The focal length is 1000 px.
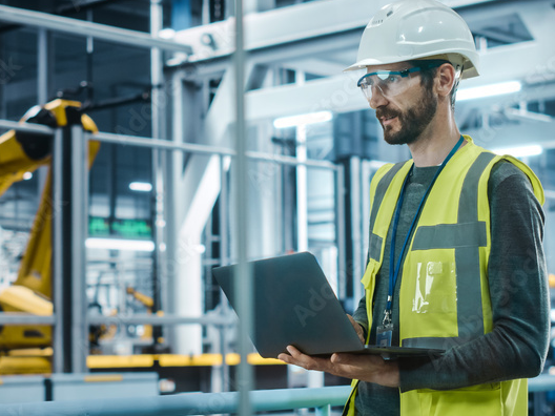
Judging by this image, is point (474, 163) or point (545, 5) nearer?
point (474, 163)

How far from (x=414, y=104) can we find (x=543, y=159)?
2251 centimetres

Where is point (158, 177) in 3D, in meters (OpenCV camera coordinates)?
(-1.30, -0.34, 10.86)

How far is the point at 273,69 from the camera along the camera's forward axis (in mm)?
11551

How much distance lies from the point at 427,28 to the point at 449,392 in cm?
71

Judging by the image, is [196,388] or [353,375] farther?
[196,388]

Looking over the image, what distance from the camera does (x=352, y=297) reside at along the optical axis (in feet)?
33.0

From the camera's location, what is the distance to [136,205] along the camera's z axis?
26.5 metres

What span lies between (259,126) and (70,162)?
4231 millimetres

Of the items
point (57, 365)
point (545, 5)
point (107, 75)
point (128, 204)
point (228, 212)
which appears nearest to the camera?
point (57, 365)

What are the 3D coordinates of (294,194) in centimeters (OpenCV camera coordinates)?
(29, -22, 1711)

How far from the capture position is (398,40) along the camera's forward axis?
6.48 feet

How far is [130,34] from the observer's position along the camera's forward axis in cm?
852

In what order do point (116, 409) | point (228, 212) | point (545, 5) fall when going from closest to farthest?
point (116, 409)
point (545, 5)
point (228, 212)

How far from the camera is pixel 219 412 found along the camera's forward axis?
2.59 m

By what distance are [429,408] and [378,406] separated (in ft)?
0.45

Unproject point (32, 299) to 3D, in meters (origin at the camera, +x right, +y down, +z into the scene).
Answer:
(-1.88, 0.70, 7.55)

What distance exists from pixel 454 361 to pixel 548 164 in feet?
88.5

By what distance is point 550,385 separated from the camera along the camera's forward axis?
330cm

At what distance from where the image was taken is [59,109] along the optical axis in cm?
705

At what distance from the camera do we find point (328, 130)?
20.8 m

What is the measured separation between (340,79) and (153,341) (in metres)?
3.24
